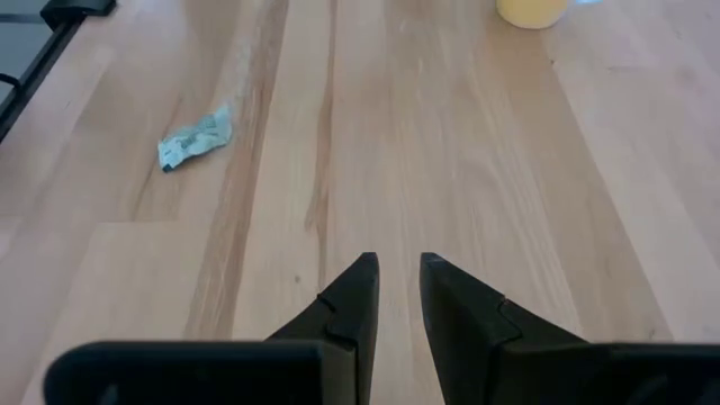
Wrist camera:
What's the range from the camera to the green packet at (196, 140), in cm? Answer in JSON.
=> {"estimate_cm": 24.5}
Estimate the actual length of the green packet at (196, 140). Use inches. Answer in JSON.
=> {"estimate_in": 2.1}
